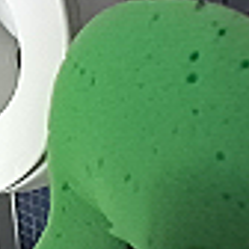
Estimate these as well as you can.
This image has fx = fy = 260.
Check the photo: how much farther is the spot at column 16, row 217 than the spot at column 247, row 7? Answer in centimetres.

59.9 centimeters.

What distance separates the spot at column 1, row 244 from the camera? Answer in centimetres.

104.5 centimeters.

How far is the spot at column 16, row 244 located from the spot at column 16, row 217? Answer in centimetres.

12.9 centimeters.

